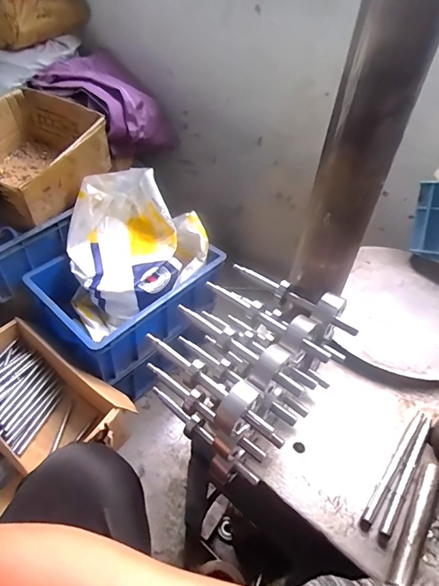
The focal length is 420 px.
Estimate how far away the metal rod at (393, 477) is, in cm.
48.2
